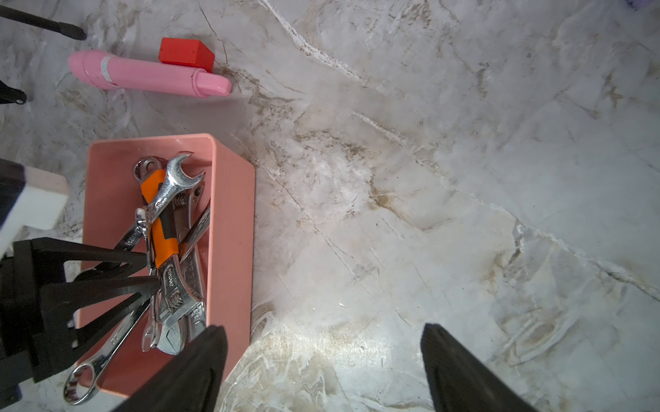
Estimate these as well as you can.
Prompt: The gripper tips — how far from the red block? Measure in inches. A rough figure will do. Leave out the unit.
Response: 13

